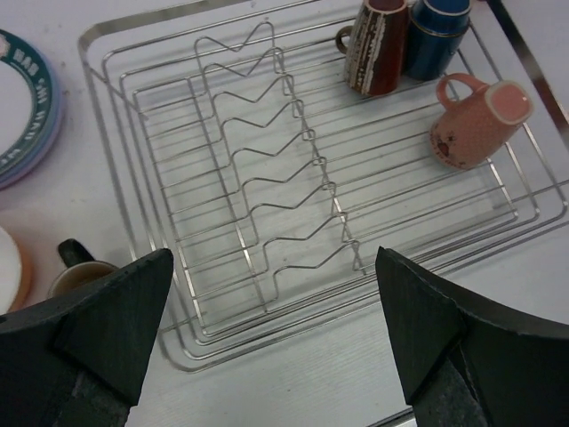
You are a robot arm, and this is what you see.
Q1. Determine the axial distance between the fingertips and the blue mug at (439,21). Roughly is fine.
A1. 29 centimetres

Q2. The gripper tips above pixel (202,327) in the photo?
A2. Yes

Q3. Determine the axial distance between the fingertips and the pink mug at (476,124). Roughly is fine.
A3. 20 centimetres

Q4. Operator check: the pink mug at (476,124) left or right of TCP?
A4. Right

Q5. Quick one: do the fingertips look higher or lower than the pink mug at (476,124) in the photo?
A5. Lower

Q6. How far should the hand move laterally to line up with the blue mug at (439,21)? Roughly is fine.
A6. 16 centimetres right

